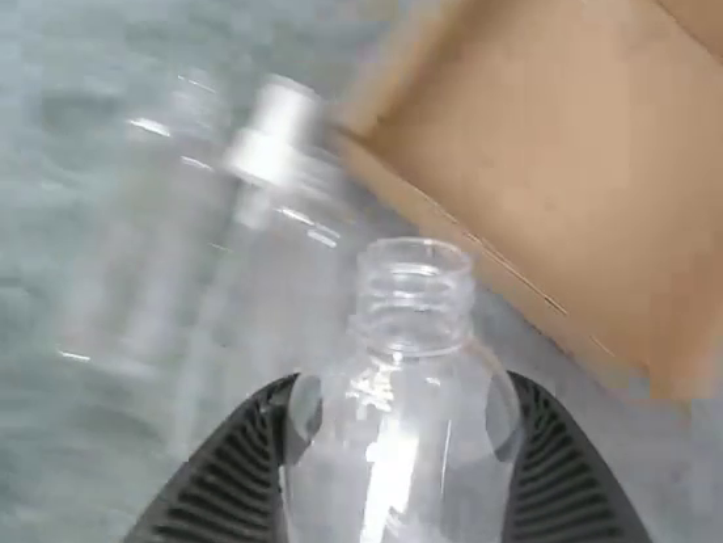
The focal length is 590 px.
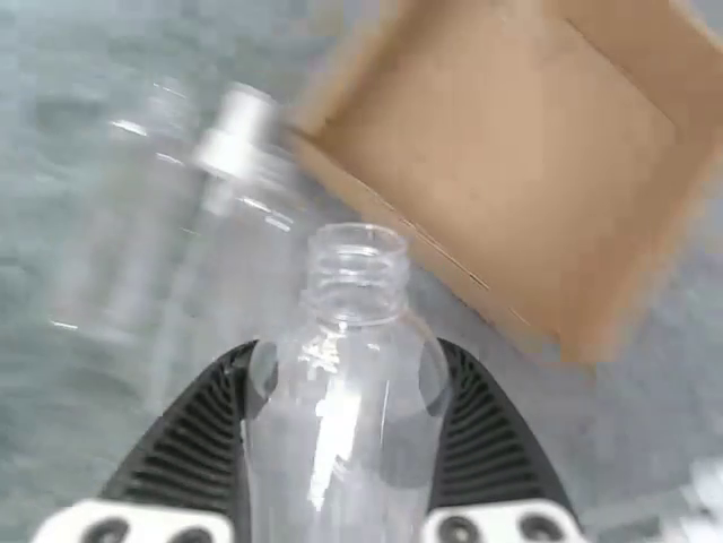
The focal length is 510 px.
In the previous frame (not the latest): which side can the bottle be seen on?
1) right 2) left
2)
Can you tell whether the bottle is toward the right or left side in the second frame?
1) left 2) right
1)
